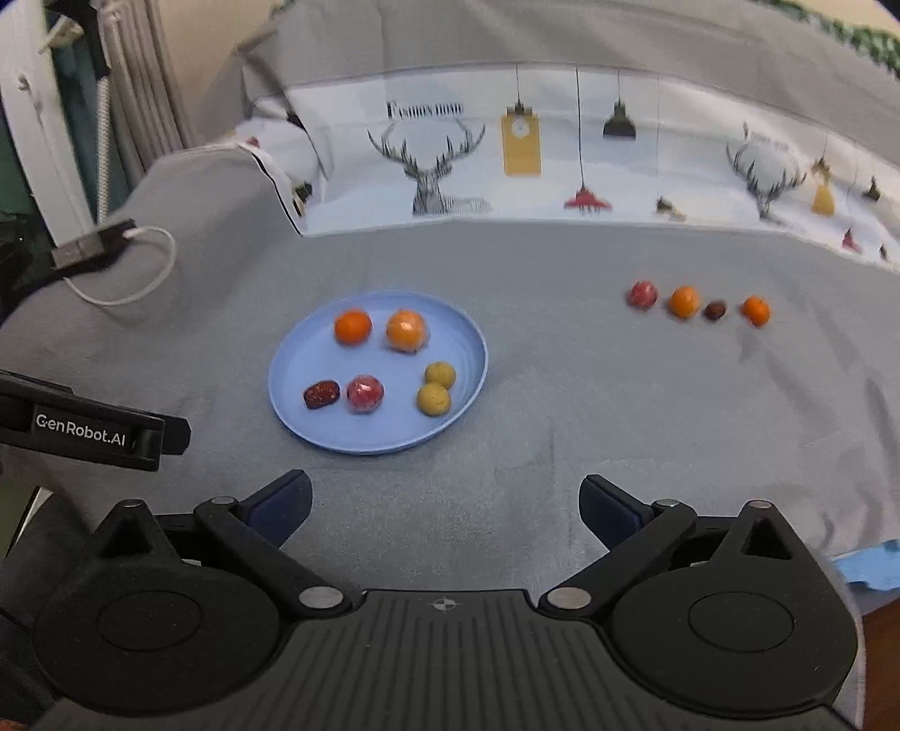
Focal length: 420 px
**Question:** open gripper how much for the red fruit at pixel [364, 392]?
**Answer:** It's about 3.2 cm across.

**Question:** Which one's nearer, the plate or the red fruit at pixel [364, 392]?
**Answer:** The red fruit is closer.

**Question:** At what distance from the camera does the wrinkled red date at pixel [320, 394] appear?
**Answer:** Around 35.7 cm.

